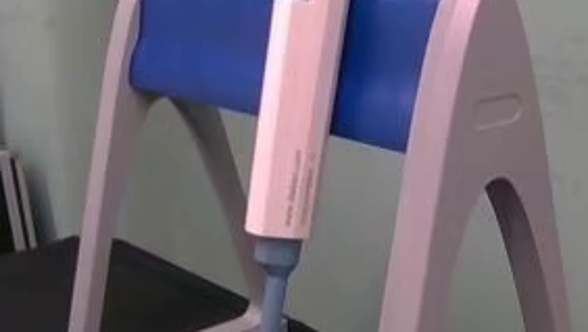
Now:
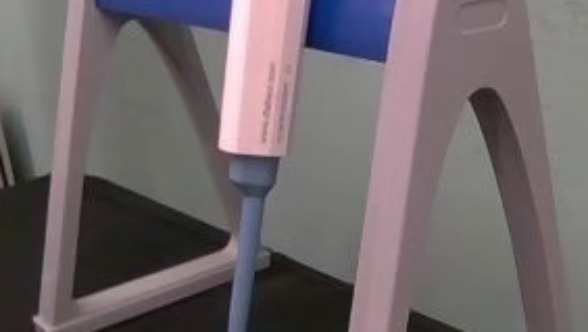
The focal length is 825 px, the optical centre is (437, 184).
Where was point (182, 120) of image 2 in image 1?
[206, 190]
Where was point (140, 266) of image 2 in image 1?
[161, 331]
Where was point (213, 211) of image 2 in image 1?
[234, 279]
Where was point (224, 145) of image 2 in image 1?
[250, 227]
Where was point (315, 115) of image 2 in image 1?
[333, 180]
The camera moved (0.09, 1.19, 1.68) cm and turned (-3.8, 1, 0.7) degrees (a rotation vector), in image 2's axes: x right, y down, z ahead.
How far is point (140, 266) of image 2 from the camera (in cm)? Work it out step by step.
In image 1: (161, 331)
Lens distortion: small
Corrected for the turn = (161, 331) rotated by (3.8, -1, -0.7) degrees = (149, 279)
Disparity in y = 279 - 266 = 13 px
Pixels from centre = 279 - 184 = 95 px
Depth = (focal length · move down - pixels from centre · move ahead) / disparity = (825 · 1.19 - 95 · 1.68) / 13 = (981.75 - 159.6) / 13 = 822.15 / 13 = 63.2 cm
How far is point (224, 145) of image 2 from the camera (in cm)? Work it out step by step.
In image 1: (250, 227)
Lens distortion: small
Corrected for the turn = (250, 227) rotated by (3.8, -1, -0.7) degrees = (235, 175)
Disparity in y = 175 - 145 = 30 px
Pixels from centre = 175 - 184 = -9 px
Depth = (focal length · move down - pixels from centre · move ahead) / disparity = (825 · 1.19 - (-9) · 1.68) / 30 = (981.75 - (-15.12)) / 30 = 996.87 / 30 = 33.2 cm
